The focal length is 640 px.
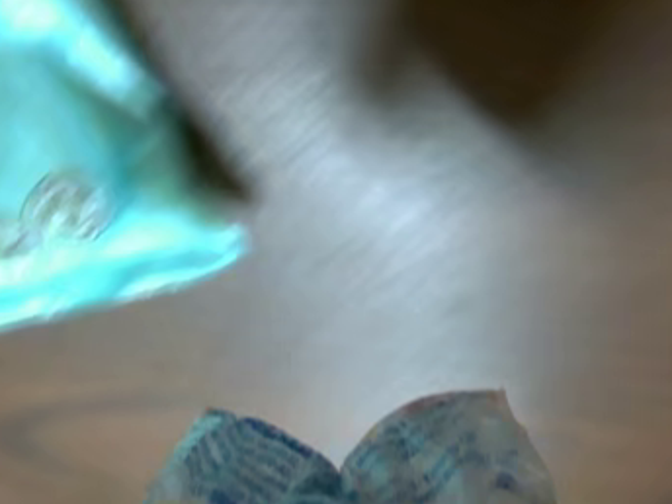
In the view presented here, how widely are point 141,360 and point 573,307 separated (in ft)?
0.398

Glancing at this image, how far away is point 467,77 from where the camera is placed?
113mm

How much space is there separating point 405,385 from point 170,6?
0.111 metres

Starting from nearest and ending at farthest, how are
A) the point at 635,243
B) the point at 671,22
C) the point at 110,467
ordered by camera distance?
the point at 671,22 → the point at 635,243 → the point at 110,467

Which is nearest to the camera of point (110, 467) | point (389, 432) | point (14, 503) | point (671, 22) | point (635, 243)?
point (389, 432)

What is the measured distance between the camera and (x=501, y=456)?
0.240ft

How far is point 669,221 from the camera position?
125mm

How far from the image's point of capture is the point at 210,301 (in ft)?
0.537

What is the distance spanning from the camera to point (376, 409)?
18.3 cm

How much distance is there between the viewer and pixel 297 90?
0.393 ft

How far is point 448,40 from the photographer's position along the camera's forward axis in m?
0.109

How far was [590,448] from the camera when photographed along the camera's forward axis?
0.177 meters

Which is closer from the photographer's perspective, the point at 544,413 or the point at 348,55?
the point at 348,55

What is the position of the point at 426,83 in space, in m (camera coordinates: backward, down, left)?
(-0.115, -0.030, -0.016)

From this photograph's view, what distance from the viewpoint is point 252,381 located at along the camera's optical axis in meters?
0.184

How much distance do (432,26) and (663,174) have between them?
0.168ft

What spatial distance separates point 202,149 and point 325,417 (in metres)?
0.095

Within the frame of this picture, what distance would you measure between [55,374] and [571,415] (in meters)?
0.157

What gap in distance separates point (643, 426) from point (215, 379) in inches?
4.72

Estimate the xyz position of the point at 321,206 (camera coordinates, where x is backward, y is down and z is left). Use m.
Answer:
(-0.137, -0.010, 0.003)

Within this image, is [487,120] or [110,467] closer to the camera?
[487,120]

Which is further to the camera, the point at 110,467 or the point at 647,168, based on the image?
the point at 110,467

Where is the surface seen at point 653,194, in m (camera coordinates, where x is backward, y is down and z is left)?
(-0.121, -0.011, -0.060)
